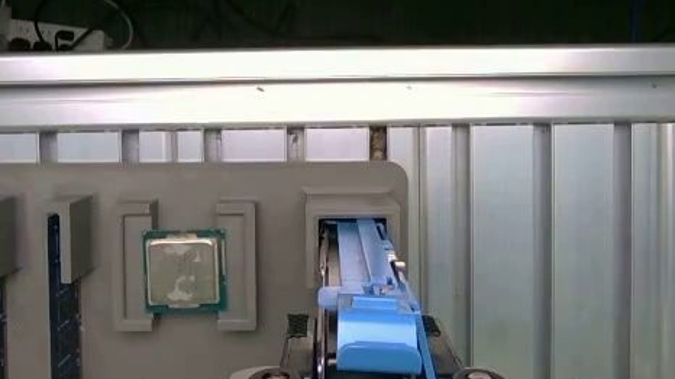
Along the image's vertical axis, the disk is displaced from the grey tray at pixel column 265, row 184 in this direction: down.
Pushing the disk to the square processor chip moves it, in depth from the camera, farther
To reach the square processor chip, the disk would have to move horizontally in the image, toward the left.
Since the grey tray at pixel column 265, row 184 won't move, the disk must go to the left in the image to meet it.
Along the image's vertical axis, the grey tray at pixel column 265, row 184 is displaced from the square processor chip in this direction: up.
